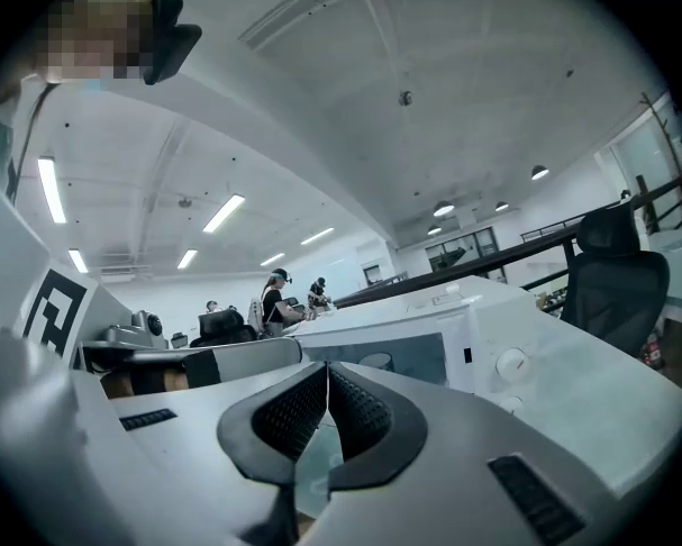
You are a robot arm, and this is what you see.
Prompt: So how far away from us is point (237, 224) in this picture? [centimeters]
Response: 388.3 cm

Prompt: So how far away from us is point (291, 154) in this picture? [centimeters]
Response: 114.1 cm

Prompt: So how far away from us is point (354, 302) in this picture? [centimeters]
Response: 110.1 cm

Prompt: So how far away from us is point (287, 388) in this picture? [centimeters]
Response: 6.9 cm

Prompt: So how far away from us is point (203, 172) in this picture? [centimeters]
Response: 209.7 cm

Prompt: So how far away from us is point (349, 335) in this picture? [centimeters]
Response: 27.9 cm

